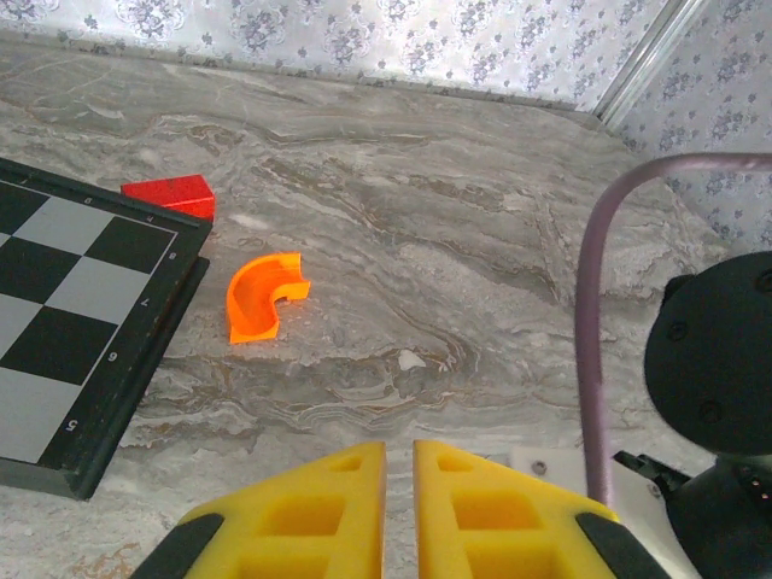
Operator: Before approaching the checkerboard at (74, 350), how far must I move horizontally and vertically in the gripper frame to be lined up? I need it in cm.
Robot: left 16.9cm and down 6.2cm
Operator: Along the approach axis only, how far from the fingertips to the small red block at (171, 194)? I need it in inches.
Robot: 10.9in
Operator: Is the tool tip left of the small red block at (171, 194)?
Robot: no
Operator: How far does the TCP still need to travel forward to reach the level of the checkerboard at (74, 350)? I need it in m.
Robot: 0.137m
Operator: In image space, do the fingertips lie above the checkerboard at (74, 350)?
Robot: no
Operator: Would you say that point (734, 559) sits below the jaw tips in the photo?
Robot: yes
